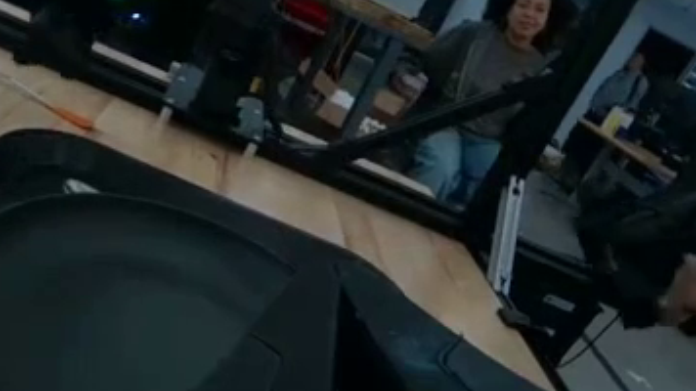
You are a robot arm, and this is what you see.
Between point [507, 225] and point [4, 61], which is at greater depth?
Point [507, 225]
Between point [505, 347] and point [399, 139], which is at greater depth?
Point [399, 139]
Between point [122, 120] and point [42, 198], which is at greater depth?
Point [122, 120]
